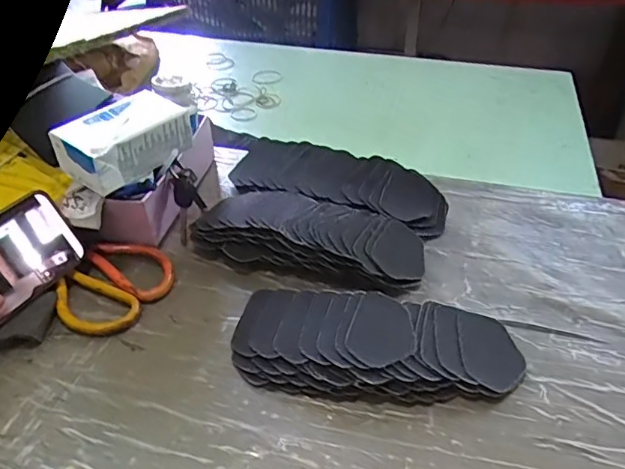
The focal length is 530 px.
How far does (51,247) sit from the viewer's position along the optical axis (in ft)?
1.534

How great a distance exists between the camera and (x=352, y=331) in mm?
408

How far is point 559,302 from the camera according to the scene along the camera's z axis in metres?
0.469

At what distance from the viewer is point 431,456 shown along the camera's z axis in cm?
36.5

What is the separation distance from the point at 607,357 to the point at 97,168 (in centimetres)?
44.0

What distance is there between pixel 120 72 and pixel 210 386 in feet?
1.798

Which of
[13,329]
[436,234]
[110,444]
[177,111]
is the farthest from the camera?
[436,234]

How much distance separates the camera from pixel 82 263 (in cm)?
49.7

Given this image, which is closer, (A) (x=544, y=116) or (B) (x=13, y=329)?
(B) (x=13, y=329)

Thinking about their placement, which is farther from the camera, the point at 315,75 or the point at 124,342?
the point at 315,75

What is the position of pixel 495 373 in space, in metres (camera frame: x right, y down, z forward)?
(0.140, 0.106, 0.405)

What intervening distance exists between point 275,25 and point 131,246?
3.577ft

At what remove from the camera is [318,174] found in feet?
1.802

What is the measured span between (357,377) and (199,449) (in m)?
0.123

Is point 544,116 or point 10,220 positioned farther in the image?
point 544,116

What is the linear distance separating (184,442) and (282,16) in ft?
4.092

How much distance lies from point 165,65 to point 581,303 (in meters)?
0.752

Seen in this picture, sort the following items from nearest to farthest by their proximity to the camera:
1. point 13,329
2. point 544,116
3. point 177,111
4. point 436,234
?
point 13,329
point 177,111
point 436,234
point 544,116

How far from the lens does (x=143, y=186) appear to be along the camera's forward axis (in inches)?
17.98

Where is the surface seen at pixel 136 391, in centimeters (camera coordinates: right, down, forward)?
(-13.6, 12.1, 40.6)

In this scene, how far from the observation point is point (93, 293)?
18.81 inches

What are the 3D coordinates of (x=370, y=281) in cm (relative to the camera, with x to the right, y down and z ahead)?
(5.2, 4.2, 47.3)

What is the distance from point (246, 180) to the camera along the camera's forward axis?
22.33 inches
